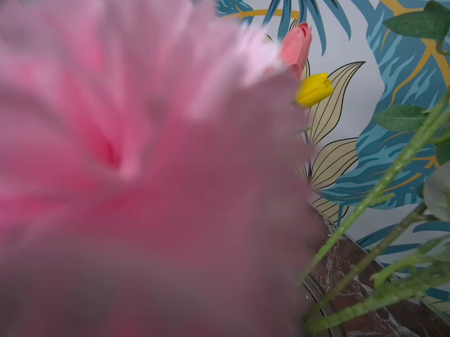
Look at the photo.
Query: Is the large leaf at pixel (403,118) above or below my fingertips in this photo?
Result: above
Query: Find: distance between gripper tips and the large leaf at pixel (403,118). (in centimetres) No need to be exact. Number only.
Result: 17
